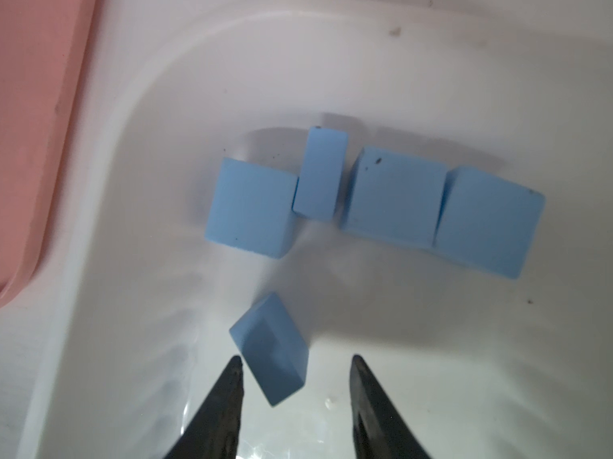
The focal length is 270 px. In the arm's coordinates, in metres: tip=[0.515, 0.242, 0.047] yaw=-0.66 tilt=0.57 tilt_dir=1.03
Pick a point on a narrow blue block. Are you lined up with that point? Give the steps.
Narrow blue block: pixel (270, 343)
Spot straight below the gripper: (298, 369)
Offset right in the image ≈ -0.010 m
Offset up in the image ≈ 0.009 m
Image right, in the arm's axes = (cos(yaw), sin(yaw)) = (cos(-0.66), sin(-0.66)) = (0.790, -0.613)
Image up, in the arm's axes = (-sin(yaw), cos(yaw)) = (0.613, 0.790)
Move = offset right · image right + offset up · image up = -0.010 · (0.790, -0.613) + 0.009 · (0.613, 0.790) = (-0.002, 0.013) m
Target = tip + move = (0.515, 0.242) + (-0.002, 0.013) = (0.513, 0.255) m
Length of the move = √((-0.002)² + 0.013²) = 0.013 m
Lined up (within 0.02 m)? 0.013 < 0.02, so yes
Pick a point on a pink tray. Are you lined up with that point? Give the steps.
Pink tray: pixel (0, 32)
Spot straight below the gripper: (298, 369)
Offset right in the image ≈ -0.161 m
Offset up in the image ≈ 0.144 m
Image right, in the arm's axes = (cos(yaw), sin(yaw)) = (cos(-0.66), sin(-0.66)) = (0.790, -0.613)
Image up, in the arm's axes = (-sin(yaw), cos(yaw)) = (0.613, 0.790)
Move = offset right · image right + offset up · image up = -0.161 · (0.790, -0.613) + 0.144 · (0.613, 0.790) = (-0.039, 0.212) m
Target = tip + move = (0.515, 0.242) + (-0.039, 0.212) = (0.476, 0.454) m
Length of the move = √((-0.039)² + 0.212²) = 0.216 m
Lined up (within 0.02 m)? 0.216 ≥ 0.02, so no
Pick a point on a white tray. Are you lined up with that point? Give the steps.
White tray: pixel (535, 366)
Spot straight below the gripper: (298, 369)
Offset right in the image ≈ 0.098 m
Offset up in the image ≈ -0.006 m
Image right, in the arm's axes = (cos(yaw), sin(yaw)) = (cos(-0.66), sin(-0.66)) = (0.790, -0.613)
Image up, in the arm's axes = (-sin(yaw), cos(yaw)) = (0.613, 0.790)
Move = offset right · image right + offset up · image up = 0.098 · (0.790, -0.613) + (-0.006) · (0.613, 0.790) = (0.074, -0.065) m
Target = tip + move = (0.515, 0.242) + (0.074, -0.065) = (0.589, 0.177) m
Length of the move = √(0.074² + (-0.065)²) = 0.098 m
Lined up (within 0.02 m)? 0.098 ≥ 0.02, so no
